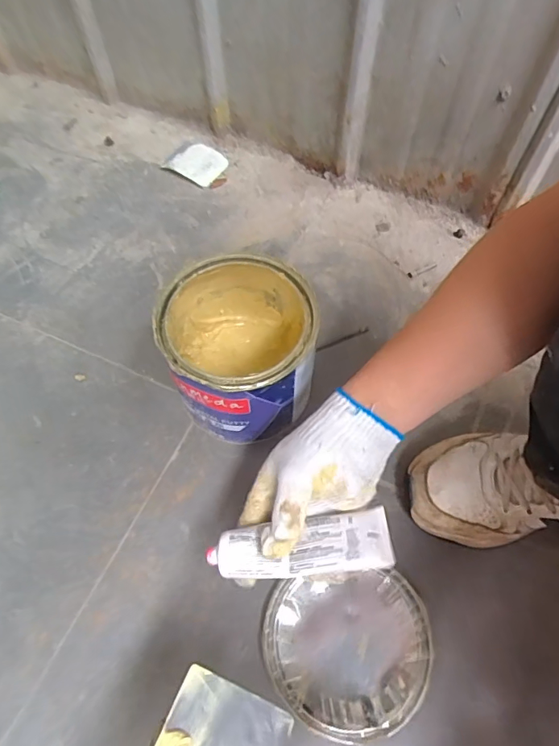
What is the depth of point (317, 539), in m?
0.357
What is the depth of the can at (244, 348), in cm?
51.0
